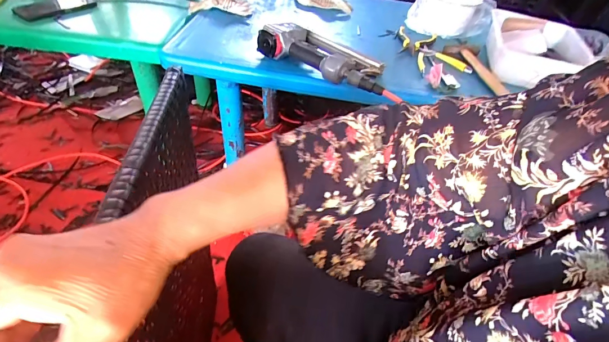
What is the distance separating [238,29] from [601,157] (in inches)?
32.96

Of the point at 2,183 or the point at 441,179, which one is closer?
the point at 441,179

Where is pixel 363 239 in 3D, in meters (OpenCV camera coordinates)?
(0.057, 0.066, 0.327)

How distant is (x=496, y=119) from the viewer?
0.219m

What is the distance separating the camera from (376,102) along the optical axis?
696mm

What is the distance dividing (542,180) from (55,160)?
140.2 centimetres

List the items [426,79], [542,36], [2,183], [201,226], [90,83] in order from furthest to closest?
[90,83] > [2,183] > [542,36] > [426,79] > [201,226]

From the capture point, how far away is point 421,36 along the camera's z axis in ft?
2.928

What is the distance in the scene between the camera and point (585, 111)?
0.572 ft

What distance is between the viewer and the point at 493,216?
8.90 inches

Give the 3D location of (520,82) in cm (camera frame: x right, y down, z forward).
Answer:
(52.0, -21.2, 81.7)

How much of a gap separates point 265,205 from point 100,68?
184.8cm

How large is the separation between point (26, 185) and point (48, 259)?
1.199 m

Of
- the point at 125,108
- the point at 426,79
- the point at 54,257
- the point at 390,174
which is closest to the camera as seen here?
the point at 54,257

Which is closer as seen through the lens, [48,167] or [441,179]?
[441,179]

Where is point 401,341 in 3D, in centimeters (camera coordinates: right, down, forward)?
(8.3, 14.7, 29.3)

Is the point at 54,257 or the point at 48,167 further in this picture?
the point at 48,167

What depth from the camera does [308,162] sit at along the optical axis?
250 mm

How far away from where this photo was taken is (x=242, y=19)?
3.045 feet

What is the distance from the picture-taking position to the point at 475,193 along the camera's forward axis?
225 millimetres

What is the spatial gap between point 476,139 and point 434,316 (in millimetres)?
144

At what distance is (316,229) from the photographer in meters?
0.288

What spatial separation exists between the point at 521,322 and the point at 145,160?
31.1cm
